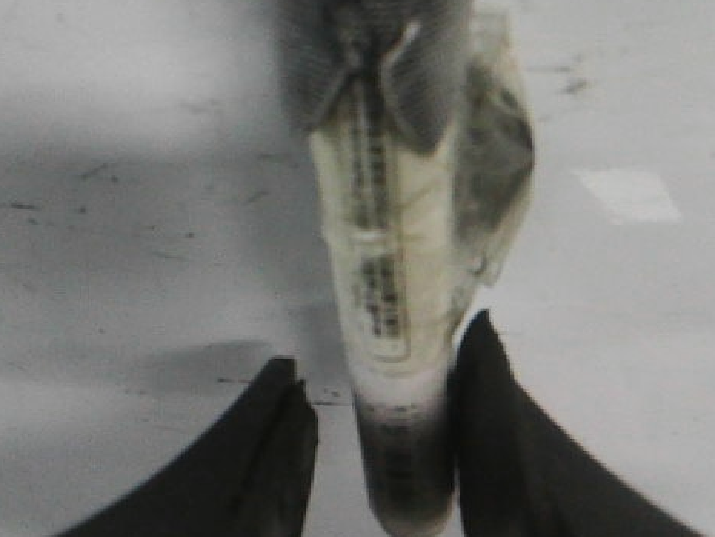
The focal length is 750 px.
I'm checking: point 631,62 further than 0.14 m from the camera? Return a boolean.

false

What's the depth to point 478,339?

0.110 m or so.

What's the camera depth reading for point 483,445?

0.096 m.

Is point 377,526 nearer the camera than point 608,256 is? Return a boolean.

false

